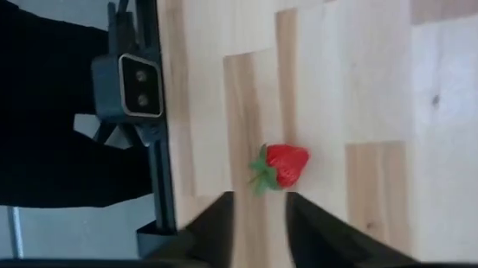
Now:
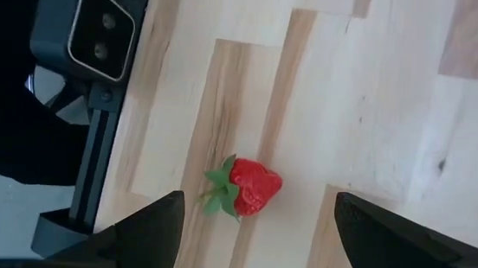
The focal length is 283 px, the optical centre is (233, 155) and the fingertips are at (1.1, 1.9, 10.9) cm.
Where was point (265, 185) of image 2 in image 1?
[296, 159]
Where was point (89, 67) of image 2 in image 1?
[139, 114]
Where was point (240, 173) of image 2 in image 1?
[274, 157]
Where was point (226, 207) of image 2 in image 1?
[271, 185]
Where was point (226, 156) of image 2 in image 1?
[259, 147]
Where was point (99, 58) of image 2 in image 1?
[143, 105]
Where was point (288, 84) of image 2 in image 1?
[290, 74]
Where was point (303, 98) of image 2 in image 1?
[306, 81]
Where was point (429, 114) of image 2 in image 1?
[413, 61]
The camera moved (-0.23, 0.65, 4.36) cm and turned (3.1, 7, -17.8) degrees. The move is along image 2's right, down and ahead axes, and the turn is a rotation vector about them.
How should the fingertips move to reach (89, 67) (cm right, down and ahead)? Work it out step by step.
In image 1: (139, 114)
Lens distortion: small
Corrected for the turn = (139, 114) rotated by (-3.1, -7, 17.8) degrees = (116, 95)
Disparity in y = 95 - 67 = 28 px
Pixels from centre = 95 - 155 = -60 px
Depth = (focal length × move down - pixels from centre × move ahead) / disparity = (283 × 0.65 - (-60) × 4.36) / 28 = (183.95 - (-261.6)) / 28 = 445.55 / 28 = 15.9 cm
Right of the camera = (x - centre x) × depth / focal length = (89 - 233) × 15.9 / 283 = -8.1 cm
Down from the camera = (y - centre y) × depth / focal length = (67 - 155) × 15.9 / 283 = -4.9 cm
Offset = (right, down, depth) - fingertips = (-8.1, -4.9, 15.9) - (1.1, 1.9, 10.9) = (-9.2, -6.8, 5.0) cm
If I closed now, would that point be between the fingertips? no
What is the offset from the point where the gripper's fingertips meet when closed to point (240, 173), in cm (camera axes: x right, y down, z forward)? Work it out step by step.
In image 1: (274, 157)
Lens distortion: small
Corrected for the turn = (274, 157) rotated by (-3.1, -7, 17.8) degrees = (235, 179)
Disparity in y = 179 - 173 = 6 px, too small to triangulate
Depth by eye ≈ 14.7 cm
Right of the camera = (x - centre x) × depth / focal length = (240 - 233) × 14.7 / 283 = 0.4 cm
Down from the camera = (y - centre y) × depth / focal length = (173 - 155) × 14.7 / 283 = 0.9 cm
Offset = (right, down, depth) - fingertips = (0.4, 0.9, 14.7) - (1.1, 1.9, 10.9) = (-0.7, -1.0, 3.8) cm
If I closed now, would that point be between the fingertips? no
